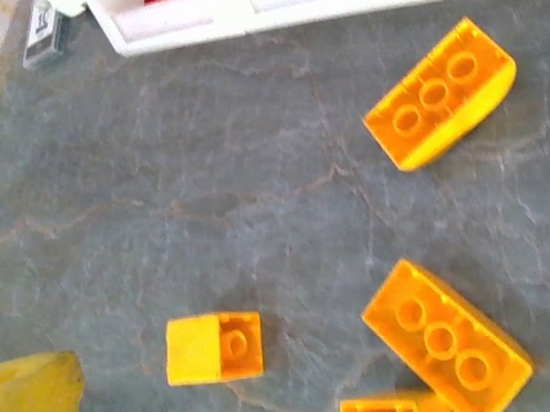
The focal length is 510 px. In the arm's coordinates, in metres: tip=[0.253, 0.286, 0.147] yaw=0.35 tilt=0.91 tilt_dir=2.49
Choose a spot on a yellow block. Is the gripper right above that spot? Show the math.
Yellow block: pixel (456, 85)
Spot straight below the gripper: (510, 353)
Gap right in the image ≈ -0.014 m
Gap up in the image ≈ 0.110 m
Image right, in the arm's axes = (cos(yaw), sin(yaw)) = (cos(0.35), sin(0.35)) = (0.939, 0.343)
Image up, in the arm's axes = (-sin(yaw), cos(yaw)) = (-0.343, 0.939)
Move = gap right × image right + gap up × image up = -0.014 × (0.939, 0.343) + 0.110 × (-0.343, 0.939) = (-0.051, 0.098) m
New position = tip + move = (0.253, 0.286) + (-0.051, 0.098) = (0.202, 0.384) m
Length of the move = √((-0.051)² + 0.098²) = 0.110 m
Lined up (within 0.02 m)? 0.110 ≥ 0.02, so no
